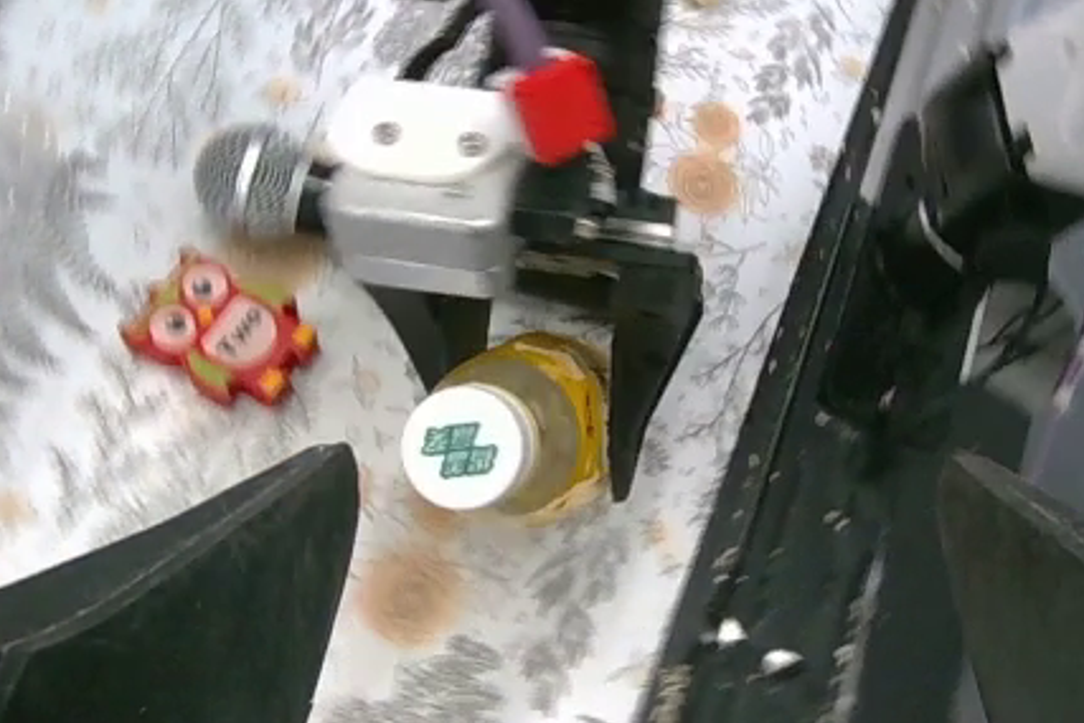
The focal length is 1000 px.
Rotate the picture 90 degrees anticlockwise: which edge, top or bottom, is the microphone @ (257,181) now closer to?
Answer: Bottom.
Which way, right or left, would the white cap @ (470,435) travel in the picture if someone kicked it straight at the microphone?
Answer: Left.
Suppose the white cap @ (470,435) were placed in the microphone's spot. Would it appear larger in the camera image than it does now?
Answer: No.
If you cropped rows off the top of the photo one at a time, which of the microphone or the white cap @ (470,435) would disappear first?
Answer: The microphone.
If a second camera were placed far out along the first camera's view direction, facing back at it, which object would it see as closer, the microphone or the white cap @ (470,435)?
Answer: The microphone.
